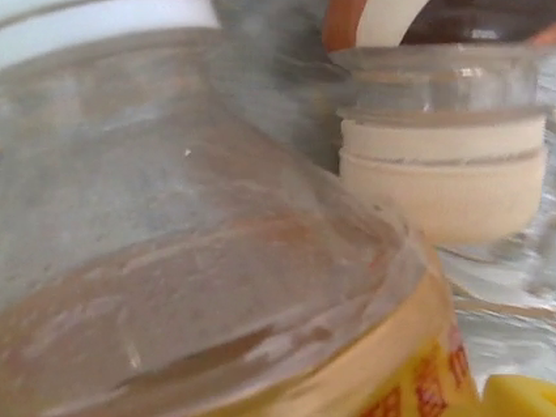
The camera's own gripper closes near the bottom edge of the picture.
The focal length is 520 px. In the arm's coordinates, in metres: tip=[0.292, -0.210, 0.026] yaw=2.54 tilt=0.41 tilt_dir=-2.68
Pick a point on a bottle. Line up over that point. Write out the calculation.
Bottle: at (168, 328)
Going straight down, the gripper lands at: (262, 404)
Offset right in the picture ≈ -0.017 m
Offset up in the picture ≈ 0.022 m
Picture right, in the arm's axes = (cos(yaw), sin(yaw)) = (cos(2.54), sin(2.54)) = (-0.824, 0.566)
Picture up, in the arm's axes = (-sin(yaw), cos(yaw)) = (-0.566, -0.824)
Move = offset right · picture right + offset up · picture up = -0.017 · (-0.824, 0.566) + 0.022 · (-0.566, -0.824) = (0.002, -0.028) m
Goal = tip + move = (0.292, -0.210) + (0.002, -0.028) = (0.294, -0.238) m
Distance to move = √(0.002² + (-0.028)²) = 0.028 m
Lined up before moving (within 0.02 m)? 0.028 ≥ 0.02, so no
